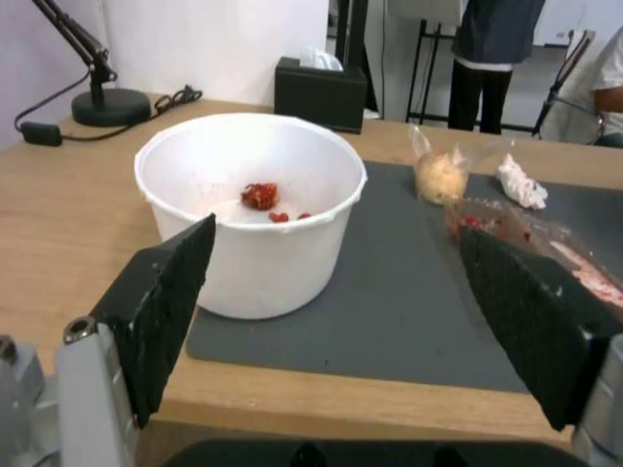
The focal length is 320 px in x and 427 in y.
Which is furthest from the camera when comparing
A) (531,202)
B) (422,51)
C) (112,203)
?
(422,51)

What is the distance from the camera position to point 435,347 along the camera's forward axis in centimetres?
30.8

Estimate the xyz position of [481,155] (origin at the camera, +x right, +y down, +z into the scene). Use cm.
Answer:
(37.7, -13.1, 69.6)

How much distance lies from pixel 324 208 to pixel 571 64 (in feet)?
7.457

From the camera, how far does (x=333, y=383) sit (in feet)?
0.898

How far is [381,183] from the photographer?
55.2 cm

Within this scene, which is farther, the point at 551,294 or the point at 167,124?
the point at 167,124

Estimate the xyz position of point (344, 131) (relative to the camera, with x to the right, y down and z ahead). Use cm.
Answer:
(7.8, -17.5, 72.0)

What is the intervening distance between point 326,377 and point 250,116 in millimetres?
281

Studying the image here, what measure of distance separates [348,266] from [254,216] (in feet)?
0.480

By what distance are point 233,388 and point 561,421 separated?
0.758 feet

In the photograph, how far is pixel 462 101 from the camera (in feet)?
6.610

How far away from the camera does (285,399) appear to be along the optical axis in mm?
260

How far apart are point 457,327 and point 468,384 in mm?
56

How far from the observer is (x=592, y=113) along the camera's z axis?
1752 millimetres

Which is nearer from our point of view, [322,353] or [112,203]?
[322,353]

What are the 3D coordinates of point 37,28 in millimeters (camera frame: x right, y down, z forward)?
(-644, -363, 741)

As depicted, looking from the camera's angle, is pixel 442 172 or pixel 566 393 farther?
pixel 442 172

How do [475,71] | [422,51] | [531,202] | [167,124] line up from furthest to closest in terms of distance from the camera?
[422,51]
[475,71]
[167,124]
[531,202]

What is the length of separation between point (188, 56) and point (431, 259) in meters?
0.701

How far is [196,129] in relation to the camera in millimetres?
393

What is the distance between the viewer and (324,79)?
67.7 cm

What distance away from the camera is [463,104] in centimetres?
201.9
